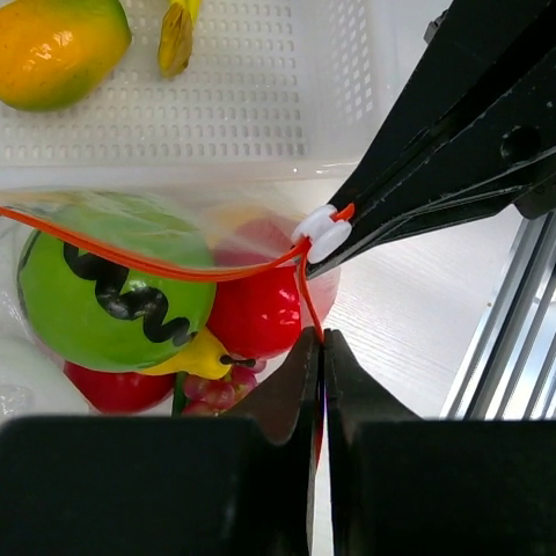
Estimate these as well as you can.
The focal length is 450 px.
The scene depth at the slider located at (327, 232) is 0.129 m.
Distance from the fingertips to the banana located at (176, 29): 0.288 m.
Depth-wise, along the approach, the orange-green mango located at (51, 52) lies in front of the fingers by 0.226 m.
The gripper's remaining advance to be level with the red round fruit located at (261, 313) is 0.060 m.
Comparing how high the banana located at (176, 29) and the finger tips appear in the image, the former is higher.
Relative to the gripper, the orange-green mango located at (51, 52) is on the left.
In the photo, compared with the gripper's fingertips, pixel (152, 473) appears lower.
